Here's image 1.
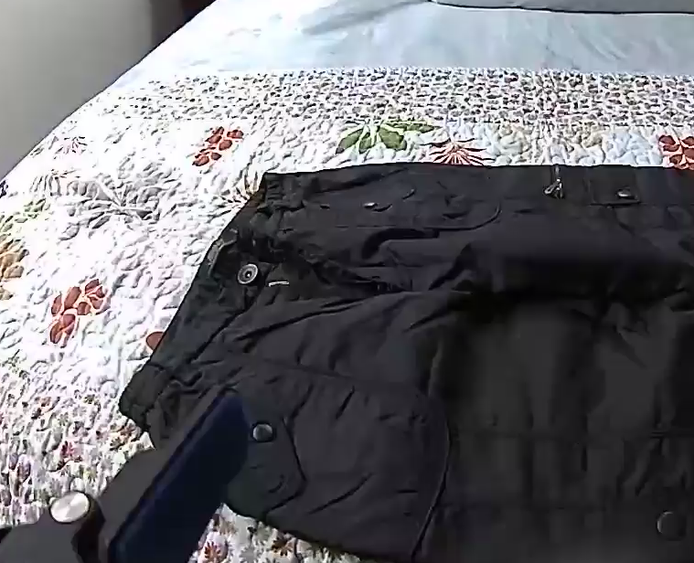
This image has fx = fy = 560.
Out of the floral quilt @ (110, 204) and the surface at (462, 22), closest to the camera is the floral quilt @ (110, 204).
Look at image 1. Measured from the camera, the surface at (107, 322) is 498mm away.
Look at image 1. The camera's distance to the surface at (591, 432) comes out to 333mm.
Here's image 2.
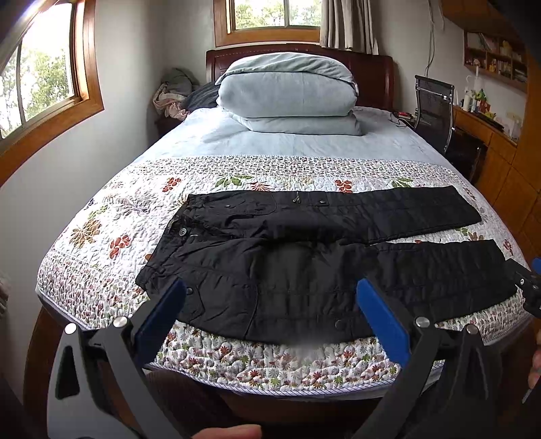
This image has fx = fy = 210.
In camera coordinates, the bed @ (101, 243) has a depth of 434mm.
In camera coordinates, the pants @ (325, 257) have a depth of 415mm.
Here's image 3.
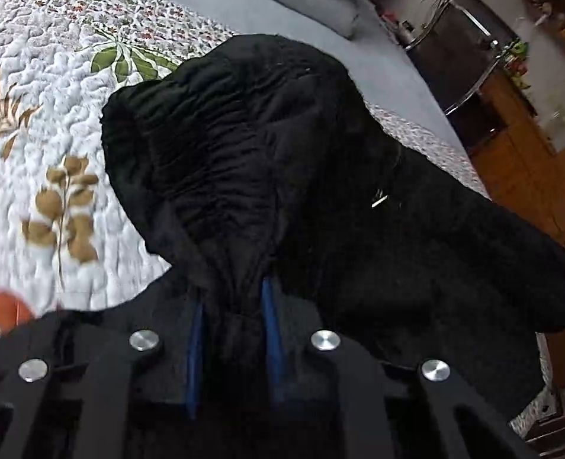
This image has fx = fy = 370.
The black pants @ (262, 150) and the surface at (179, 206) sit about 40mm from each other.
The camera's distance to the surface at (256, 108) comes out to 138mm.
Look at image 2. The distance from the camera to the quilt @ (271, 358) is 280mm.
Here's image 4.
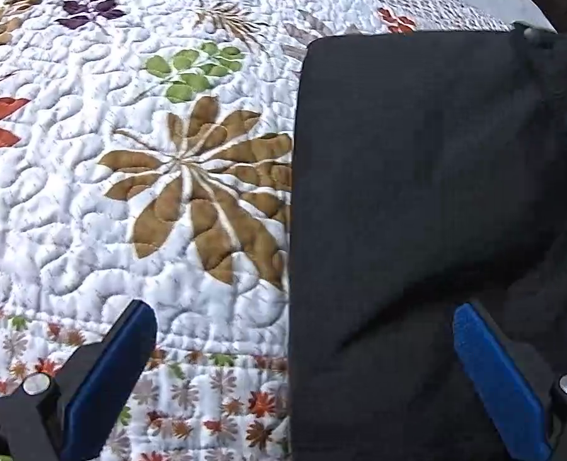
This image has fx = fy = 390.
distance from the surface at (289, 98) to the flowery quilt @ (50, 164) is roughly 188mm
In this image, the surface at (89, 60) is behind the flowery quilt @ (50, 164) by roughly 54mm.
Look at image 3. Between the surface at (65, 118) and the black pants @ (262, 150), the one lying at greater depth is the surface at (65, 118).
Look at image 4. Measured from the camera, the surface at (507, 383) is 77mm away.
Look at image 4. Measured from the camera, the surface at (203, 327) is 176mm away.
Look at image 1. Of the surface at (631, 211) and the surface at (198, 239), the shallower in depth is the surface at (631, 211).
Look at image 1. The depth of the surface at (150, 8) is 1897mm.
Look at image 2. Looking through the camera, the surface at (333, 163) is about 774mm away.
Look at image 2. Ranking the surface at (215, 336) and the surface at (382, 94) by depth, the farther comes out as the surface at (382, 94).
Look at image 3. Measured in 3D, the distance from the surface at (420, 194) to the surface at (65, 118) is 305mm.
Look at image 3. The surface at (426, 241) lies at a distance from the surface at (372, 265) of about 76mm.
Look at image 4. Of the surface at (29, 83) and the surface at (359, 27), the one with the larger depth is the surface at (359, 27).
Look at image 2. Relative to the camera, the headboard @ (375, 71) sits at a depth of 1445mm.
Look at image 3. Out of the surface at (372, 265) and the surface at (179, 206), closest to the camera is the surface at (179, 206).
